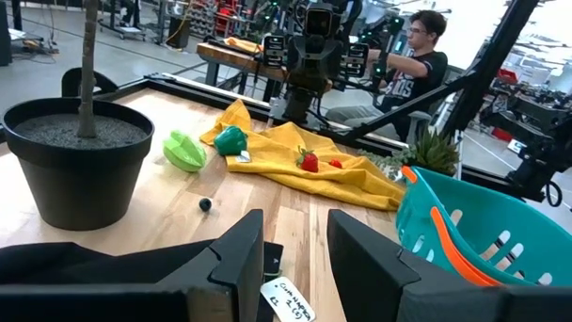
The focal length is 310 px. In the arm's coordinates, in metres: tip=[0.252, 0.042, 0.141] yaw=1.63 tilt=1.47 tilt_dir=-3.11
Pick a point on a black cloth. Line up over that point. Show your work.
Black cloth: pixel (56, 263)
Where the gripper would land: below the image
Gap right in the image: about -0.146 m
Gap up in the image: about 0.088 m
Image right, in the arm's axes = (cos(yaw), sin(yaw)) = (cos(1.63), sin(1.63)) = (-0.059, 0.998)
Image up, in the arm's axes = (-sin(yaw), cos(yaw)) = (-0.998, -0.059)
Move = gap right * image right + gap up * image up = -0.146 * (-0.059, 0.998) + 0.088 * (-0.998, -0.059) = (-0.079, -0.151) m
New position = tip + move = (0.252, 0.042) + (-0.079, -0.151) = (0.173, -0.109) m
Length of the move = sqrt((-0.079)^2 + (-0.151)^2) = 0.170 m
Lined up before moving (within 0.02 m)? 0.170 >= 0.02, so no
